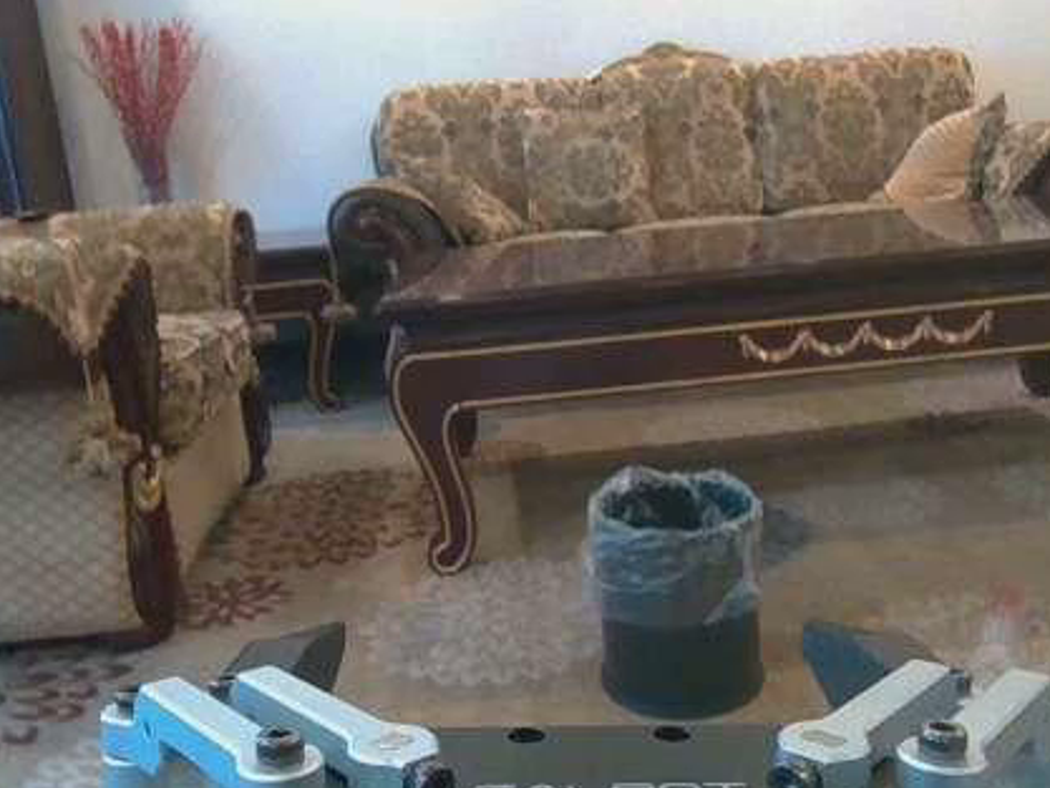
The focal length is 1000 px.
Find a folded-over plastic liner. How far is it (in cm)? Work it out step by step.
Pixel: (676, 537)
Edges: (590, 544), (756, 550)
Size in the image = sqrt((756 - 590)^2 + (550 - 544)^2) = 166 px
Physical size: about 21.1 cm
Depth = focal length * physical size / size in the image = 1000 * 21.1 / 166 = 127.1 cm
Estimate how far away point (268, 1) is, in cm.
346.0
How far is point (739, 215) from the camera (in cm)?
338.2
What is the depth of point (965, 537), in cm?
176.2
